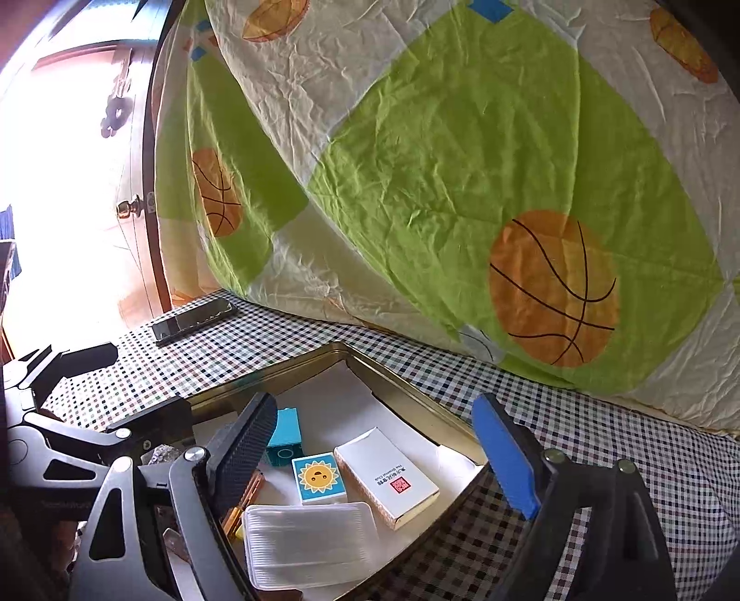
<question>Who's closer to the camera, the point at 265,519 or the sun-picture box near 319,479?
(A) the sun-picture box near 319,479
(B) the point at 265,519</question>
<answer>(B)</answer>
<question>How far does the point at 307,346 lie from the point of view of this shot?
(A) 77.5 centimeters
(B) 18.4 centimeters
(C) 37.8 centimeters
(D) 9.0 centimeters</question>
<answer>(C)</answer>
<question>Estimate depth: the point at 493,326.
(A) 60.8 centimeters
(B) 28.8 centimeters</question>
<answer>(B)</answer>
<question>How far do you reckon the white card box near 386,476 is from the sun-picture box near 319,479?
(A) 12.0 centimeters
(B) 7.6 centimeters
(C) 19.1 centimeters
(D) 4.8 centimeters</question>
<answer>(D)</answer>
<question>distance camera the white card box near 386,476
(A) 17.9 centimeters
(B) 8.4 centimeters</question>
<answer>(A)</answer>
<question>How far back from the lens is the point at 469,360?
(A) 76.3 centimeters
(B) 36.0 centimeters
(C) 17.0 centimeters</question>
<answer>(B)</answer>
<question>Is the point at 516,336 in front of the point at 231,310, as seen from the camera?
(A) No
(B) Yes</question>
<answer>(B)</answer>
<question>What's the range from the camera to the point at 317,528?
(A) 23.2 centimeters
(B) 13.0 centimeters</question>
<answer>(B)</answer>
